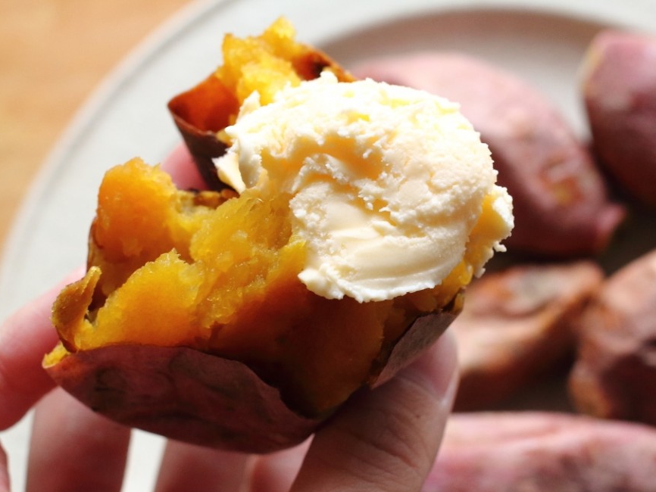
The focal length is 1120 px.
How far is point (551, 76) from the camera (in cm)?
33.7
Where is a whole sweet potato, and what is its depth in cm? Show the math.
Location: (520, 150)
Opposite edges: (426, 52), (607, 243)
Size in pixels = √((607 − 426)² + (243 − 52)²) = 263 px
Physical size ≈ 7.3 cm
Distance from the camera = focal length × physical size ÷ size in pixels = 1120 × 7.3 ÷ 263 = 31.1 cm
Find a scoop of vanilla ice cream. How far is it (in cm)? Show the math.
Location: (367, 182)
Opposite edges: (234, 123), (499, 242)
Size in pixels = √((499 − 234)² + (242 − 123)²) = 290 px
Physical size ≈ 4.6 cm
Distance from the camera = focal length × physical size ÷ size in pixels = 1120 × 4.6 ÷ 290 = 17.8 cm
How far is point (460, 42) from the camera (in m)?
0.34
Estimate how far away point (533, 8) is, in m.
0.33
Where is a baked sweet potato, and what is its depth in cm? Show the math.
Location: (242, 264)
Opposite edges: (83, 400), (460, 117)
Size in pixels = √((460 − 83)² + (400 − 117)²) = 471 px
Physical size ≈ 7.8 cm
Distance from the camera = focal length × physical size ÷ size in pixels = 1120 × 7.8 ÷ 471 = 18.5 cm
